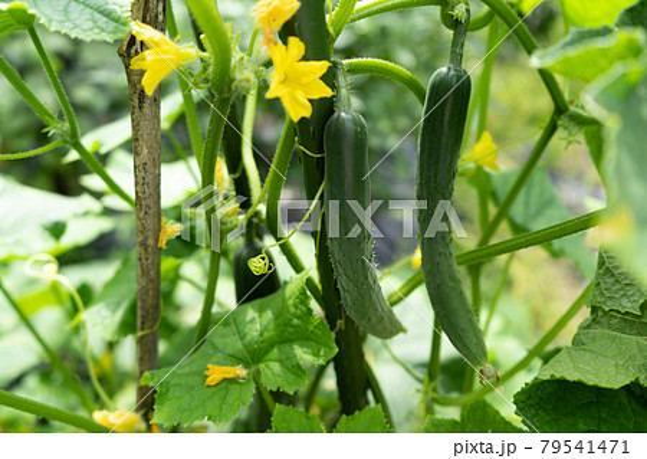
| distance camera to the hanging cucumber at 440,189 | 0.568 m |
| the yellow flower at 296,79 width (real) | 0.046 m |
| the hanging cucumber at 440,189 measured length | 0.220 m |
